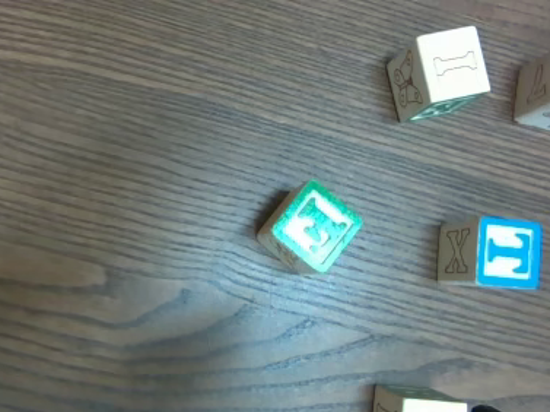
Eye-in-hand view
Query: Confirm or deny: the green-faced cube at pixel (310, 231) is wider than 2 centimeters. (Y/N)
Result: Y
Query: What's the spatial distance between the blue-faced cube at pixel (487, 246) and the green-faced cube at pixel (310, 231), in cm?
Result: 8.1 centimeters
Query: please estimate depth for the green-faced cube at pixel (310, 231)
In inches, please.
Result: 8.0 inches
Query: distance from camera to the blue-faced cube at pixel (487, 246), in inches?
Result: 8.2 inches
